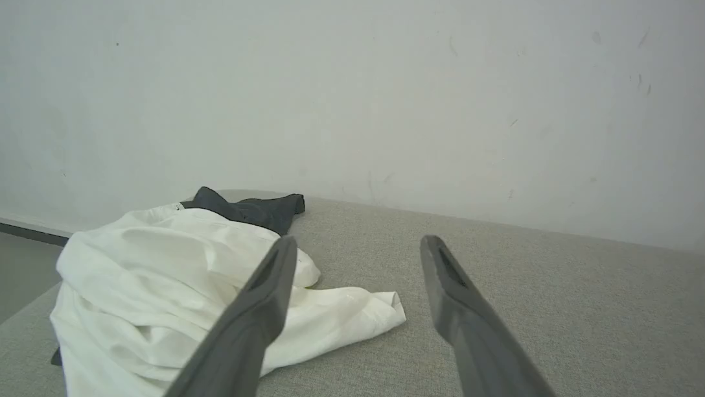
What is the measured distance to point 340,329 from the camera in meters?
0.240

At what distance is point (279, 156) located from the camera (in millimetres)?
658

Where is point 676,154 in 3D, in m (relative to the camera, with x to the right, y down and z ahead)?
(0.512, -0.070, 0.456)

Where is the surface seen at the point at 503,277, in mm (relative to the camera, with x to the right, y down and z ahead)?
(160, 84, 327)

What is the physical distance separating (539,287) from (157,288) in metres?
0.344

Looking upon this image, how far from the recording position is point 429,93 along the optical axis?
0.520 m

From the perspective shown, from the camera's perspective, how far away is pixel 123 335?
0.727ft

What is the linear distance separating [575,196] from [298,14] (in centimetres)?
56.5

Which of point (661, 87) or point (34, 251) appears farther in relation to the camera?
point (34, 251)

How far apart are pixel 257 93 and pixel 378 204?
31.3cm

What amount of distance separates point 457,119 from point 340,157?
0.228 meters

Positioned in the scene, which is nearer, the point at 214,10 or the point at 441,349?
the point at 441,349

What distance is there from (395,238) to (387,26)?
33.3 centimetres

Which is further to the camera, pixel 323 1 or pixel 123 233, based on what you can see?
pixel 323 1

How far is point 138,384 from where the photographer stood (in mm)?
210

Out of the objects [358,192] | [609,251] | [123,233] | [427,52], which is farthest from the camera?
[358,192]

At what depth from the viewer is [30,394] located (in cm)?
22.9

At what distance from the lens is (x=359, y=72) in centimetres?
53.7

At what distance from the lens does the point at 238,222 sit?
1.050 ft

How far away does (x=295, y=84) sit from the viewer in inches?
22.70

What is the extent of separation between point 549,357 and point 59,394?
370 mm

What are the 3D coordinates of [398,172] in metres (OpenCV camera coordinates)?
(0.088, -0.048, 0.603)

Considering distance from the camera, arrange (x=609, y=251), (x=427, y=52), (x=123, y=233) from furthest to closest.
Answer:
(x=427, y=52) > (x=609, y=251) > (x=123, y=233)
